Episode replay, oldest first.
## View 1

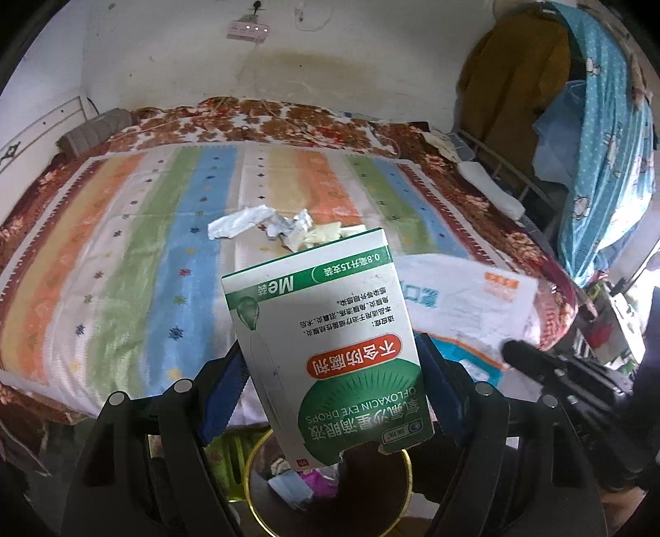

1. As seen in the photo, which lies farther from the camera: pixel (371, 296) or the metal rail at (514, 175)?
The metal rail at (514, 175).
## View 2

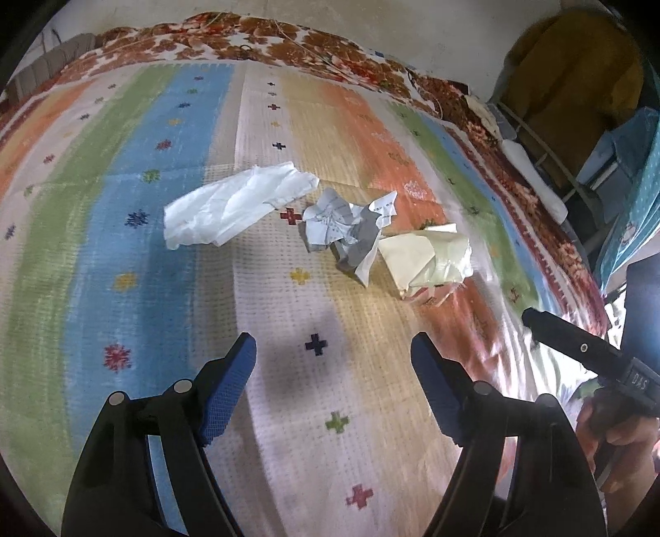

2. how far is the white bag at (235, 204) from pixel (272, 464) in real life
19.6 centimeters.
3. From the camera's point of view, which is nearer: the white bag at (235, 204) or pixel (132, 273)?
Pixel (132, 273).
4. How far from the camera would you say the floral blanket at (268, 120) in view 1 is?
94.5 centimeters.
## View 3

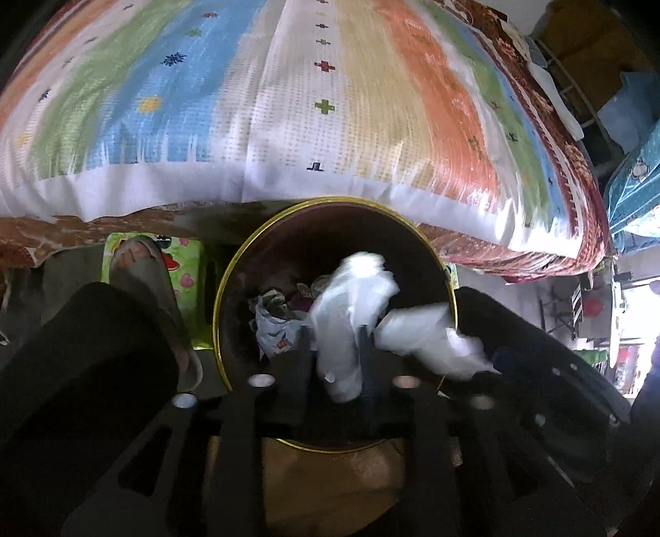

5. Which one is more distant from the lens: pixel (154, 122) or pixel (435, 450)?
Pixel (154, 122).
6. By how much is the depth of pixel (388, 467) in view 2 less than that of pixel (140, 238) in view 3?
21.4 centimeters.
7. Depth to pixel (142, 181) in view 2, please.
18.5 centimeters.
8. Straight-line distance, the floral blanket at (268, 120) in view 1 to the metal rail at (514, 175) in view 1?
114.6 centimeters.
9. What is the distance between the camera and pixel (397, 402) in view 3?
7.1 centimeters.
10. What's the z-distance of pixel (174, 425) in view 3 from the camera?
5.4 centimeters.
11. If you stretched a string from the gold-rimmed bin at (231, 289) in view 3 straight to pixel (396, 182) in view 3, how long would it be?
17.4 centimeters.
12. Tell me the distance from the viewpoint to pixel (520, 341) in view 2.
27.8 centimeters.
